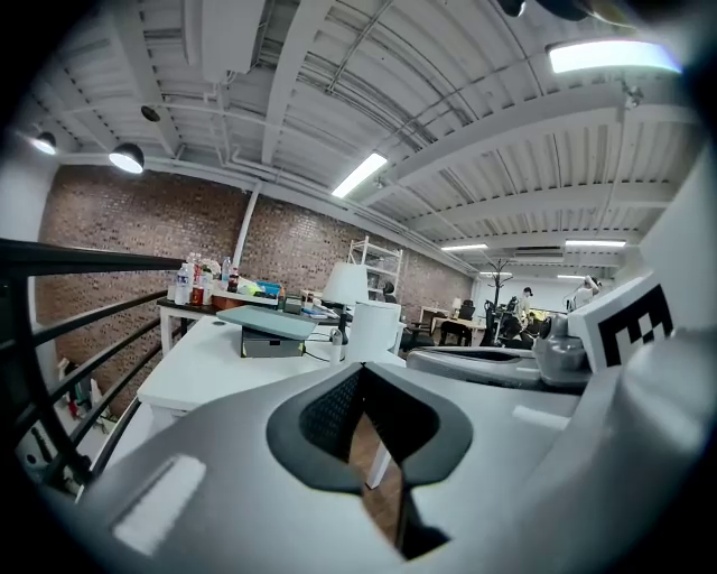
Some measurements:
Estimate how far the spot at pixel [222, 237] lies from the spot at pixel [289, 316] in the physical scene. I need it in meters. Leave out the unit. 2.636
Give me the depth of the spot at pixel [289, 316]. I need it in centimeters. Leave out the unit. 69.3
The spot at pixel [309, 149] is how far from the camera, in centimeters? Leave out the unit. 212.0
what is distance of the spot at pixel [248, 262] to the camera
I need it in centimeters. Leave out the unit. 248.7
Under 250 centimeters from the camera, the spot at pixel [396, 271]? no
